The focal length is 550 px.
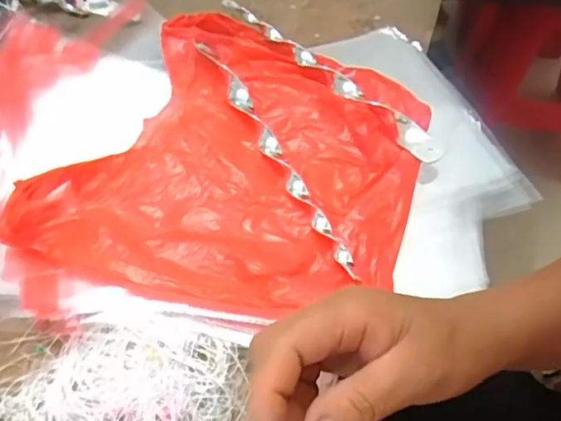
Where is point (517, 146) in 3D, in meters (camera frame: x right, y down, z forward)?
(0.588, -0.160, 1.338)

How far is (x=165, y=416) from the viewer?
1.102 ft

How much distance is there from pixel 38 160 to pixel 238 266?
0.682 ft

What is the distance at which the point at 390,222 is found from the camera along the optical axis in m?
0.413

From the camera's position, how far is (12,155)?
1.522 feet

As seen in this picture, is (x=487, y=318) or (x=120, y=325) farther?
(x=120, y=325)

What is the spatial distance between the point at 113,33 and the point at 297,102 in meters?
0.241

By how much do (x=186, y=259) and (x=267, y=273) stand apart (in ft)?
0.199

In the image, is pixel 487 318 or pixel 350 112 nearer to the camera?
pixel 487 318

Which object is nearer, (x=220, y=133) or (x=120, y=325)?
(x=120, y=325)

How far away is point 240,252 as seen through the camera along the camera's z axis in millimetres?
396

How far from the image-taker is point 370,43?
56.7cm

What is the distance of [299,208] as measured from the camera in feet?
1.394

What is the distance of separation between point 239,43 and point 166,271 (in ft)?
0.872

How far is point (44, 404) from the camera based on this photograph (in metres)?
0.344

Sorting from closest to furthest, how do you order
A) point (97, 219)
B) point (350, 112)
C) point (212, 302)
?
1. point (212, 302)
2. point (97, 219)
3. point (350, 112)

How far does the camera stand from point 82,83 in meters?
0.508

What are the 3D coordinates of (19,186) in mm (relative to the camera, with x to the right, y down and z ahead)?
(-195, -18, 414)

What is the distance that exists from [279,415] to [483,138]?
0.337m

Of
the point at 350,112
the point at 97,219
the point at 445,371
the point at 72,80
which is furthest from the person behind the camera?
the point at 72,80

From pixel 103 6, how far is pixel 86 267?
1.115ft

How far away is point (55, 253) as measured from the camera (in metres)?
0.392

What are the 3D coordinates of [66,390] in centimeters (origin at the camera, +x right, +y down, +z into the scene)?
(-13.6, 11.5, 34.8)
